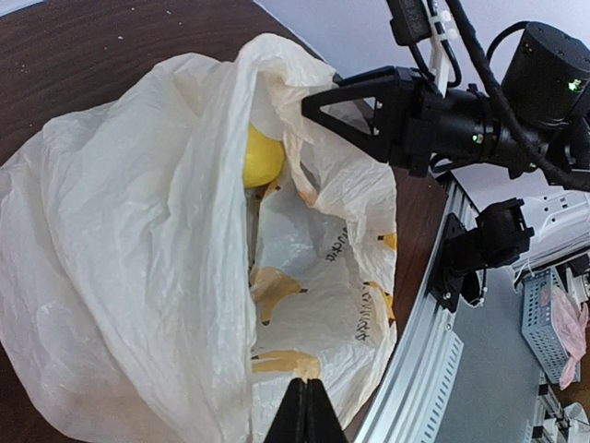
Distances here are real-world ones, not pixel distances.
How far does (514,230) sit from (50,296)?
51.3 centimetres

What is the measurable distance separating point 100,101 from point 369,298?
1.091ft

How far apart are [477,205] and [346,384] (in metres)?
0.613

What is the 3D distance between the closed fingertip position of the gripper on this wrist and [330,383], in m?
0.075

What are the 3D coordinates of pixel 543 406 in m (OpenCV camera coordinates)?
(0.587, 0.429, 0.516)

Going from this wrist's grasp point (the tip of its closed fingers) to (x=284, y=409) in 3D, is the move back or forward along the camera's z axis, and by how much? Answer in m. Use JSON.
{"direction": "back", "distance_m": 0.021}

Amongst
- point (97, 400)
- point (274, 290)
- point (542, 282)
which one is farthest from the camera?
point (542, 282)

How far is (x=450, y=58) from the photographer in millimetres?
171

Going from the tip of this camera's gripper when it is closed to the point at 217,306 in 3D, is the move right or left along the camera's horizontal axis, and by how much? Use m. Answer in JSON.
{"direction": "left", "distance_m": 0.037}

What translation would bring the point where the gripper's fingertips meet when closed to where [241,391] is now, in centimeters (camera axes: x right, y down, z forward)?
(-2.8, 1.8, 3.0)

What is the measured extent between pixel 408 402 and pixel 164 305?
31.8 cm

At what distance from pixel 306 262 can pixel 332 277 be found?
0.041 metres

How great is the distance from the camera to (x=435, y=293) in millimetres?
421

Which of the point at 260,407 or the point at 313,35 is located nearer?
the point at 260,407

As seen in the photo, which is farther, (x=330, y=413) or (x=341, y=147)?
(x=341, y=147)

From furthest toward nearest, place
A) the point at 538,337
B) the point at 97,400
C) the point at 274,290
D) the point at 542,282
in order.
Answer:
the point at 542,282, the point at 538,337, the point at 274,290, the point at 97,400

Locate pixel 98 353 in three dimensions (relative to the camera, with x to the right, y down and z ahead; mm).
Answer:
(-137, 82, 166)

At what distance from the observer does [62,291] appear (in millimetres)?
169

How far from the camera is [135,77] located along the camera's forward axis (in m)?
0.303

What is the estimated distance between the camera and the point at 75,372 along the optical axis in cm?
16.4

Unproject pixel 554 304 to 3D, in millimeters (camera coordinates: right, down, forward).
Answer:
(575, 167, 536)

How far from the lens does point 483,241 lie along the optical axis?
1.328 feet

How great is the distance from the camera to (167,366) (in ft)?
0.440

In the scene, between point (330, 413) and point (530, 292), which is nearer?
point (330, 413)

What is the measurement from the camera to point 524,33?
0.458 ft

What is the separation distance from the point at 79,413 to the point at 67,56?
37.8 cm

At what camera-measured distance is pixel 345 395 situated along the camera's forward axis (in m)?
0.163
